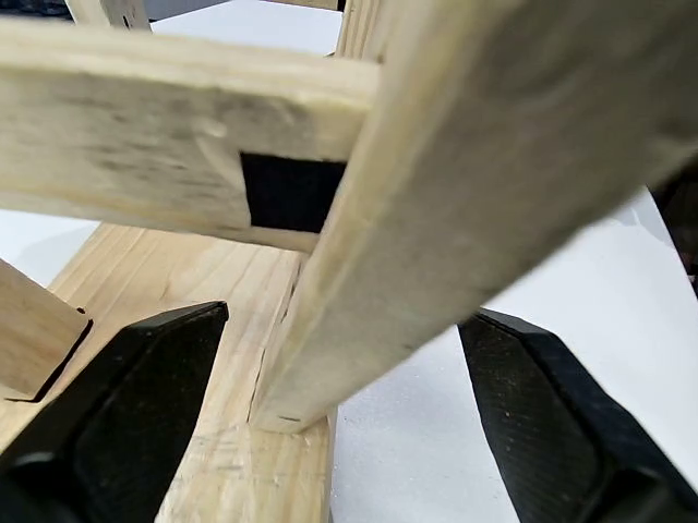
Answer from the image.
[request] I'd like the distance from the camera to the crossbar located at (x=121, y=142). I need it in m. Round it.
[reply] 0.05 m
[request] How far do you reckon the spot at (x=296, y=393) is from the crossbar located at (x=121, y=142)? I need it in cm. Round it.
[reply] 7 cm
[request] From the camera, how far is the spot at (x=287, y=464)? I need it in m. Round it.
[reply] 0.12 m
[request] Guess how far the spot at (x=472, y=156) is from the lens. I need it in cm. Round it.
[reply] 3 cm
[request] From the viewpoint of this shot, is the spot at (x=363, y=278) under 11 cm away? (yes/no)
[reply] yes
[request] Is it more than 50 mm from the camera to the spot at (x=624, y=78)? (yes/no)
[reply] no
